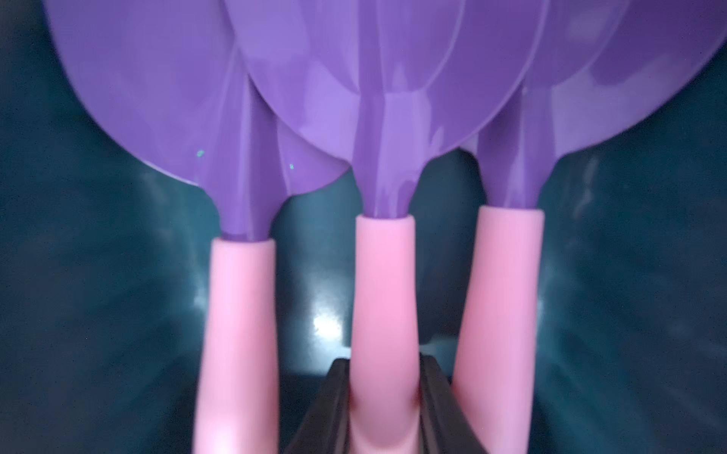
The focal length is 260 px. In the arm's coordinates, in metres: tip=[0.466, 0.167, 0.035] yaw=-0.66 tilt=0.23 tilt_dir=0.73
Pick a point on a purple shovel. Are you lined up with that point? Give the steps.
Purple shovel: at (152, 57)
Spot straight below the gripper: (373, 373)
Error right in the image: about -0.055 m
Error up in the image: about 0.093 m
Image right, in the arm's axes = (cos(yaw), sin(yaw)) = (cos(-0.66), sin(-0.66)) = (0.790, -0.613)
Image up, in the arm's axes = (-sin(yaw), cos(yaw)) = (0.613, 0.790)
Move = error right * image right + error up * image up = -0.055 * (0.790, -0.613) + 0.093 * (0.613, 0.790) = (0.014, 0.107) m
Goal = tip + move = (0.466, 0.167) + (0.014, 0.107) = (0.480, 0.274) m
Length of the move = sqrt(0.014^2 + 0.107^2) = 0.108 m
Lined up (within 0.02 m)? 0.108 >= 0.02, so no
